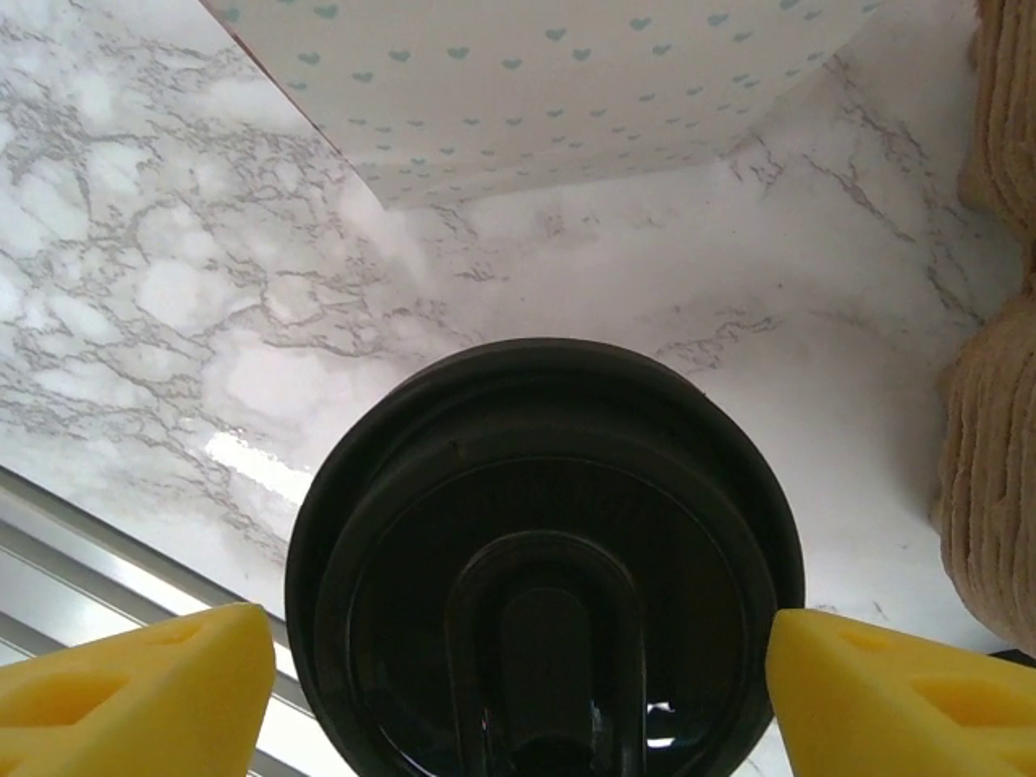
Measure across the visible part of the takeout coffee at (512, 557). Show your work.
Actual size ≈ 8.5 cm
Edges: (287, 557), (802, 557)
Size in the image = 802 - 287 = 515 px
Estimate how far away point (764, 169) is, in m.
0.211
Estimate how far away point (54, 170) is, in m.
0.213
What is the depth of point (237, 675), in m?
0.084
